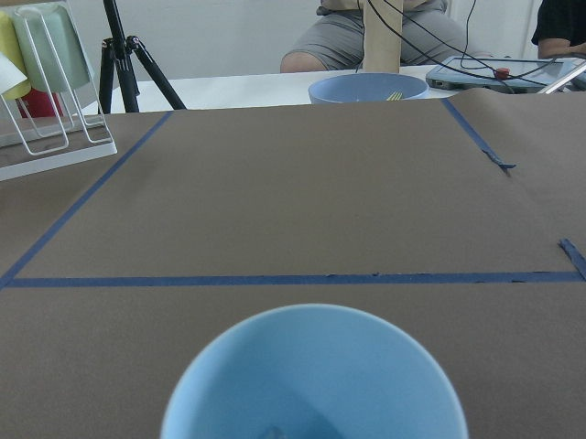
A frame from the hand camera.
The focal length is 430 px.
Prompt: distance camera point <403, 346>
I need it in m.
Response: 0.126 m

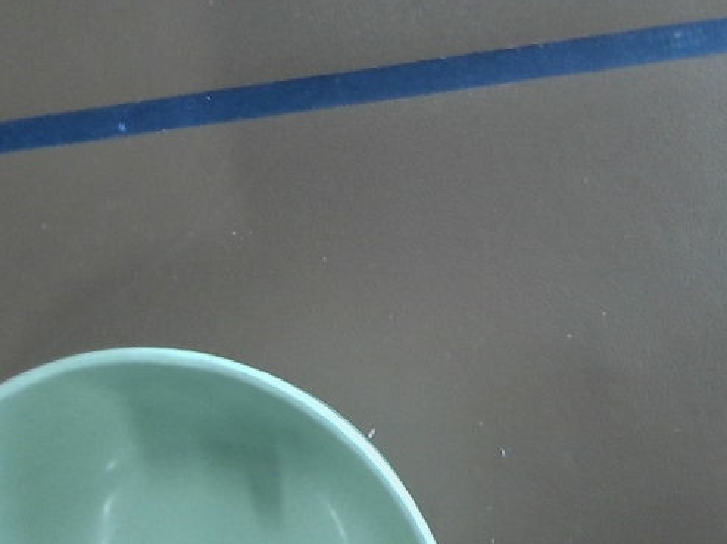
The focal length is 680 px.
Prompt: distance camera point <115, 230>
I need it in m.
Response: 0.207 m

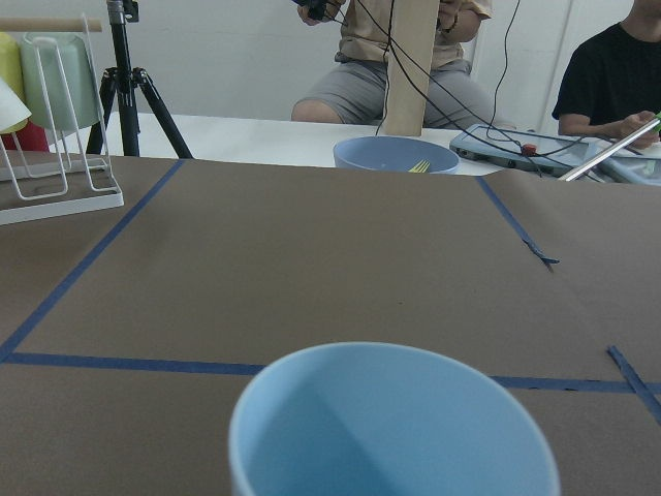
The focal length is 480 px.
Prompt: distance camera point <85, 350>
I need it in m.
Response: 0.307 m

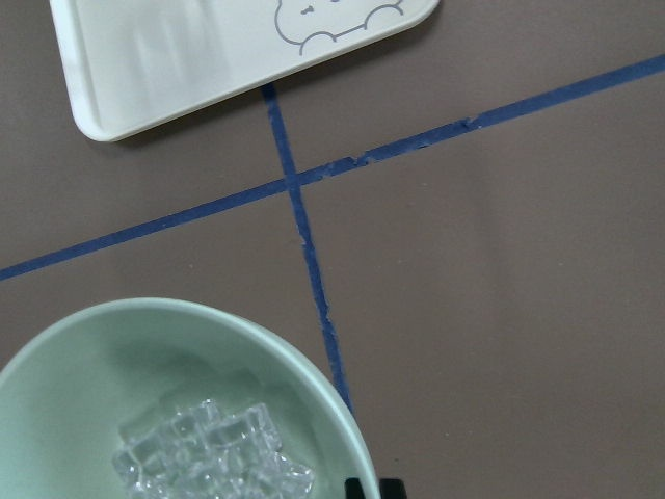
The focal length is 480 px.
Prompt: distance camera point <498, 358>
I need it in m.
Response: 0.324 m

